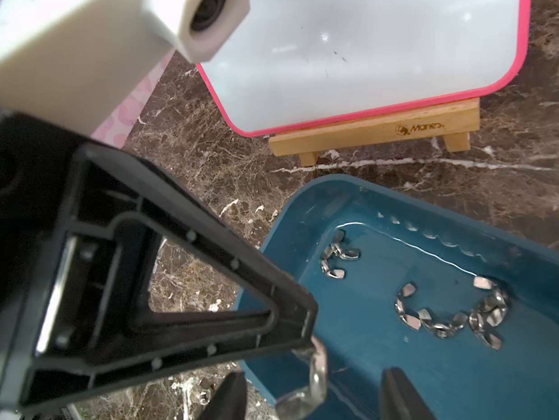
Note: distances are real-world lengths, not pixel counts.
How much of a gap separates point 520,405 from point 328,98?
0.851ft

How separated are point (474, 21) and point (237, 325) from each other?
0.23m

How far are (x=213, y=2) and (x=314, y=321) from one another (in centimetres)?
10.2

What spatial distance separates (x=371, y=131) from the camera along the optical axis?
25.7cm

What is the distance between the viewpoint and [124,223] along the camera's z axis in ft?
0.29

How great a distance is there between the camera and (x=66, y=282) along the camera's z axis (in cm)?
8.1

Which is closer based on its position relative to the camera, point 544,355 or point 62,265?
point 62,265

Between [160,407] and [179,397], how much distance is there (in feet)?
0.10

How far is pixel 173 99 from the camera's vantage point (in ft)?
1.97

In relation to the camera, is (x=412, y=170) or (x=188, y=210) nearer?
(x=188, y=210)

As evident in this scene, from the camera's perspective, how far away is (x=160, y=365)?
92 millimetres

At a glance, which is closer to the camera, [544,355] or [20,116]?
[20,116]

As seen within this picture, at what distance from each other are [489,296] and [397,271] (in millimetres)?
70

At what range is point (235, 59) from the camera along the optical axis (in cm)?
29.6

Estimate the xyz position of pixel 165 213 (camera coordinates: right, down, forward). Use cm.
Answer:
(-3.2, 0.1, 9.0)

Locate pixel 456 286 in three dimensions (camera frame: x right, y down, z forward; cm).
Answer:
(13.9, 5.6, 22.4)

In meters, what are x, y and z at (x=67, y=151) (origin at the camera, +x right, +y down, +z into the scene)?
(-0.051, -0.013, 0.079)

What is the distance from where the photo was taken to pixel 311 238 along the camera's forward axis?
29.6 centimetres

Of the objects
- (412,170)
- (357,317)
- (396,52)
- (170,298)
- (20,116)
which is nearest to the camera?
(20,116)

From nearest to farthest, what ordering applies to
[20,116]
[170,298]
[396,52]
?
[20,116], [396,52], [170,298]

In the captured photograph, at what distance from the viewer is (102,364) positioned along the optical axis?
0.09 m

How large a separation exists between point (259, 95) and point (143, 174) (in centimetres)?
24.4

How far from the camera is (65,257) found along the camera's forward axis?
0.08 metres
